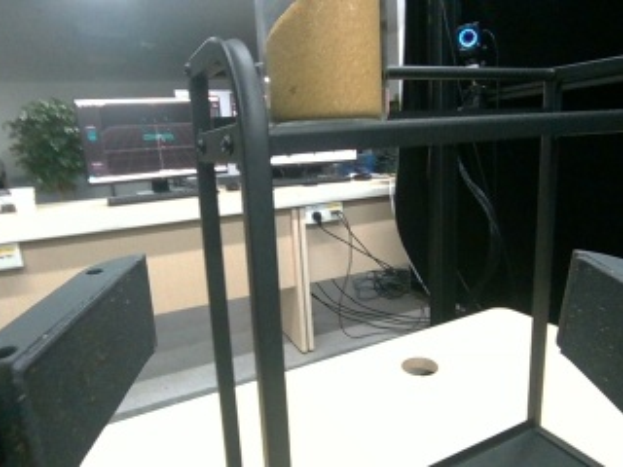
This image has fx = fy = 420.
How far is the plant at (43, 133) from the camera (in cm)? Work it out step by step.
Actual size ≈ 61.6 cm
Opposite edges: (36, 102), (56, 191)
Apparent size = √((56 − 36)² + (191 − 102)²) = 91 px
Distance = focal length × actual size / apparent size = 420 × 61.6 / 91 = 284.3 cm
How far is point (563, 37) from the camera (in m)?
1.071
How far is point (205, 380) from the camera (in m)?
1.563
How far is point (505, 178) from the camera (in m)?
1.208
